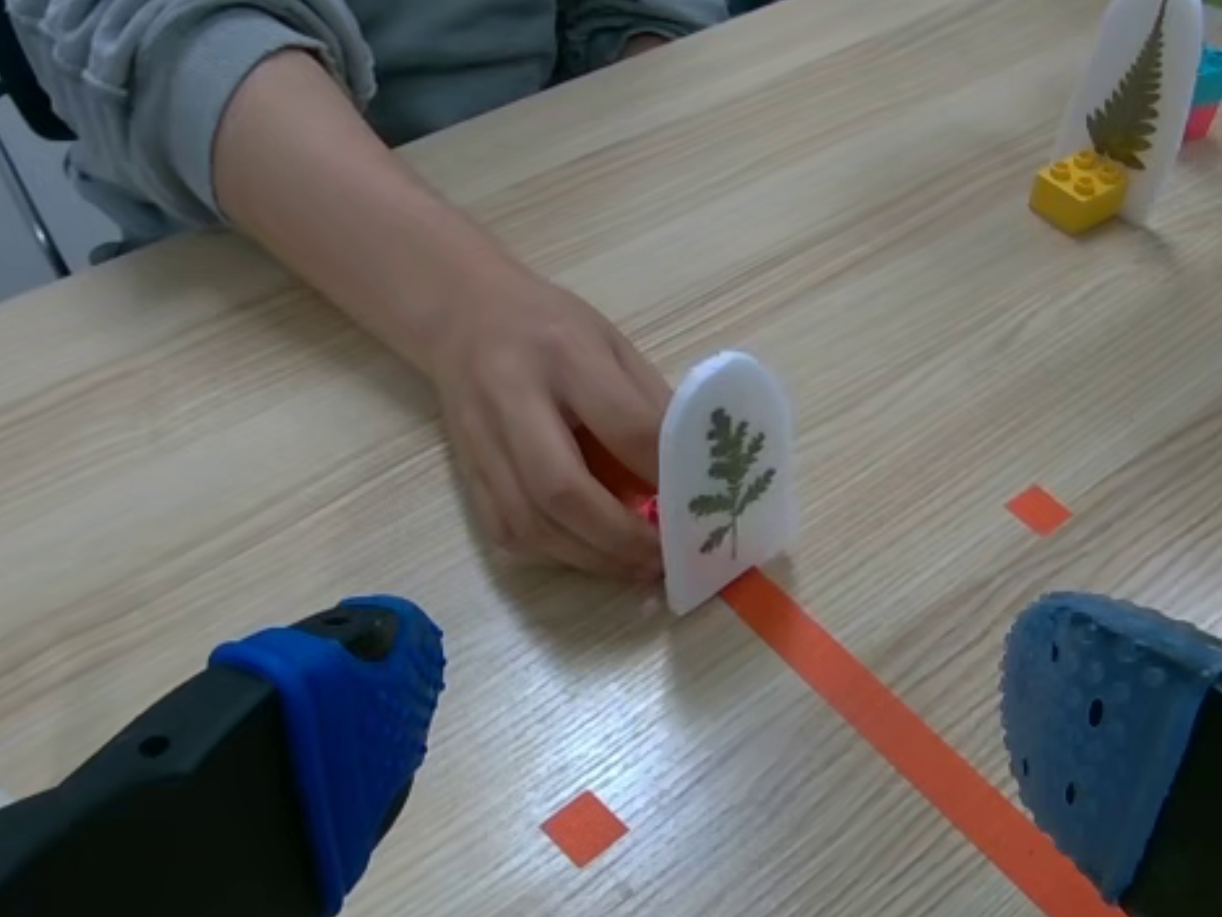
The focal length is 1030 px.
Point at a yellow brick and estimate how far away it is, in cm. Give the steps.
Position in the image: (1077, 188)
Edge pixels: (1040, 170), (1117, 213)
Span in pixels = √((1117 − 1040)² + (213 − 170)²) = 88 px
Actual span ≈ 4.4 cm
Depth = focal length × actual span ÷ span in pixels = 1030 × 4.4 ÷ 88 = 51.5 cm
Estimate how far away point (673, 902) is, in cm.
30.8
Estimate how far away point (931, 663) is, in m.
0.358
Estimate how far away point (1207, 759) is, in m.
0.091
